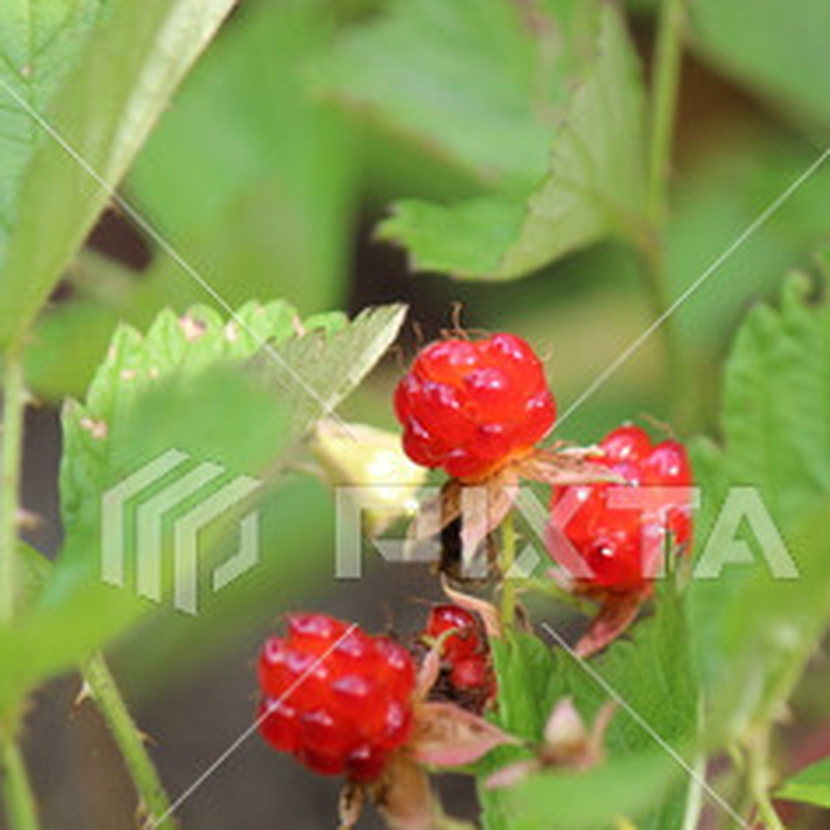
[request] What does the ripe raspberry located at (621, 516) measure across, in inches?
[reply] 0.4 in
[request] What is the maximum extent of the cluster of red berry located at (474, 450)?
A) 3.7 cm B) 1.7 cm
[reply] A)
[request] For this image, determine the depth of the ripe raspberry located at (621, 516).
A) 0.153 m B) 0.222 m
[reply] B)
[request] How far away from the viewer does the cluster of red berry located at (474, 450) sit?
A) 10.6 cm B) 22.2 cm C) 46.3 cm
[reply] B)
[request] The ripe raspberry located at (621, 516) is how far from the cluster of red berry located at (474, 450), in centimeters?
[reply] 1.3 cm
